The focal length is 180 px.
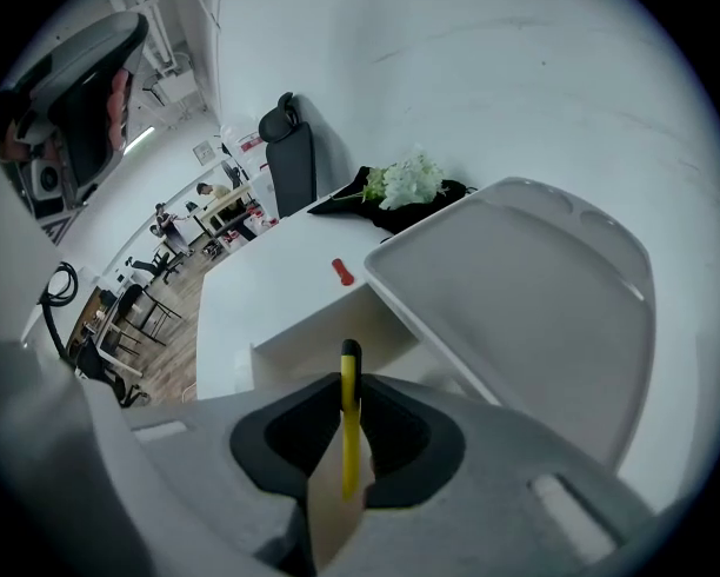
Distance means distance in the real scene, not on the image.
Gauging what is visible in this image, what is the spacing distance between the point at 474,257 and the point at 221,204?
2.643 meters

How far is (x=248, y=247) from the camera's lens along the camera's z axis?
1.400 ft

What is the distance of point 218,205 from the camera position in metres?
1.728

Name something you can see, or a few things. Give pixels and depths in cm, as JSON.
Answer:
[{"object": "black cloth", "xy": [367, 206], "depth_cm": 32.4}]

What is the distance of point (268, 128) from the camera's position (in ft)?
2.007

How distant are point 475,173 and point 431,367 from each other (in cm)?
34.7

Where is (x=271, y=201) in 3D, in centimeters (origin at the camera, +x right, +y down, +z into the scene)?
(-75.0, -73.6, 130.7)

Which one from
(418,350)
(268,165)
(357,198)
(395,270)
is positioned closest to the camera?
(395,270)

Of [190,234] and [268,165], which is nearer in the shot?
[268,165]

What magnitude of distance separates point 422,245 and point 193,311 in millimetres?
3123

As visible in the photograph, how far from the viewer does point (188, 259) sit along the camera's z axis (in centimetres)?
333.3

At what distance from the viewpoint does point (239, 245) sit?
5.080 ft

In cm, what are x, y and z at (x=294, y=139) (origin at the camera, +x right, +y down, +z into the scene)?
(-26.0, -60.8, 56.1)

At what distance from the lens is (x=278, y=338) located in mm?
136

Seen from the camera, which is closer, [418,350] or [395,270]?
[395,270]

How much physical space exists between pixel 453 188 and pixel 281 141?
81.5cm

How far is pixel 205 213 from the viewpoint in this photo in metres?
1.720

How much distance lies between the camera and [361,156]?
48.1cm
